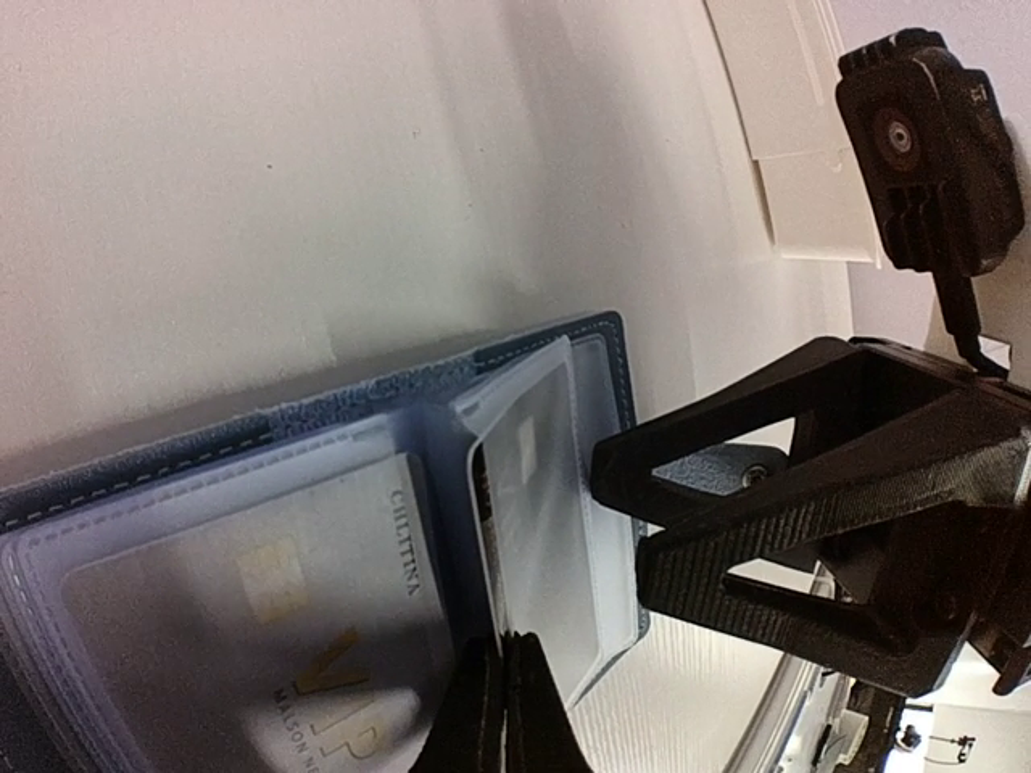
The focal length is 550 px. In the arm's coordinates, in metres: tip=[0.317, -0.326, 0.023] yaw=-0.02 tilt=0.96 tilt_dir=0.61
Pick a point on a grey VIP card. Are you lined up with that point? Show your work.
Grey VIP card: pixel (540, 500)
Going straight down, the gripper lands at: (434, 636)
Offset right in the picture ≈ 0.018 m
Offset up in the picture ≈ 0.028 m
Picture right, in the arm's axes = (cos(yaw), sin(yaw)) = (cos(-0.02), sin(-0.02)) = (1.000, -0.020)
Picture up, in the arm's axes = (-sin(yaw), cos(yaw)) = (0.020, 1.000)
Move = offset right × picture right + offset up × picture up = 0.018 × (1.000, -0.020) + 0.028 × (0.020, 1.000) = (0.019, 0.028) m
New position = tip + move = (0.317, -0.326) + (0.019, 0.028) = (0.336, -0.298) m
Length of the move = √(0.019² + 0.028²) = 0.034 m
Lined up (within 0.02 m)? 0.034 ≥ 0.02, so no
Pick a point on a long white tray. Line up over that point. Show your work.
Long white tray: pixel (806, 145)
Going straight down, the gripper lands at: (434, 636)
Offset right in the picture ≈ 0.208 m
Offset up in the picture ≈ 0.184 m
Picture right, in the arm's axes = (cos(yaw), sin(yaw)) = (cos(-0.02), sin(-0.02)) = (1.000, -0.020)
Picture up, in the arm's axes = (-sin(yaw), cos(yaw)) = (0.020, 1.000)
Move = offset right × picture right + offset up × picture up = 0.208 × (1.000, -0.020) + 0.184 × (0.020, 1.000) = (0.212, 0.180) m
New position = tip + move = (0.317, -0.326) + (0.212, 0.180) = (0.529, -0.146) m
Length of the move = √(0.212² + 0.180²) = 0.278 m
Already lined up (within 0.02 m)? 0.278 ≥ 0.02, so no
